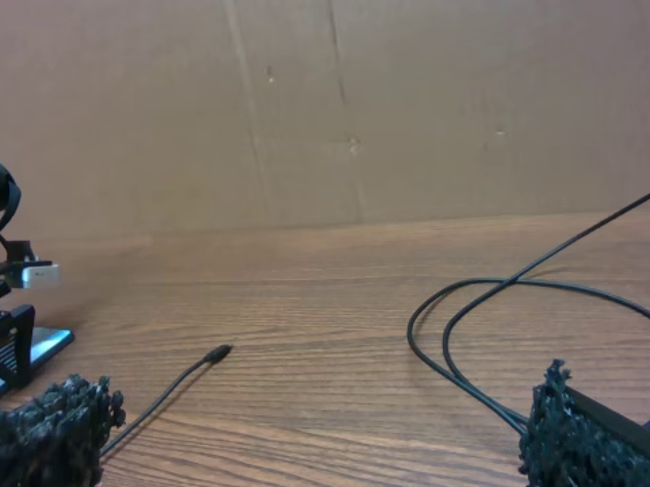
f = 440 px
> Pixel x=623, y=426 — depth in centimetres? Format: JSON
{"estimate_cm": 7}
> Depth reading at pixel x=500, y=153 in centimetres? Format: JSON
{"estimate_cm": 57}
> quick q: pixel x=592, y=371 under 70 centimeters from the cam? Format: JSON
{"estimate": true}
